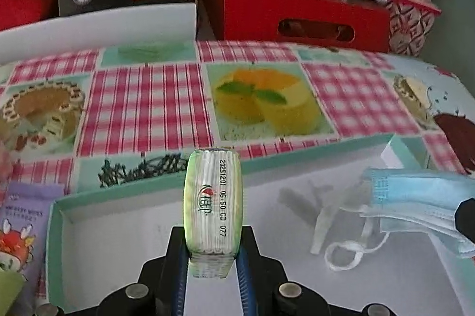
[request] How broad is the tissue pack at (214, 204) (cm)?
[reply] 2.3 cm
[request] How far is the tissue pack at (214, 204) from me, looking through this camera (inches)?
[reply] 4.3 in
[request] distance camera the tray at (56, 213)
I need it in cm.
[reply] 17.1 cm
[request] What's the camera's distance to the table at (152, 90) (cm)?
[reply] 28.6 cm
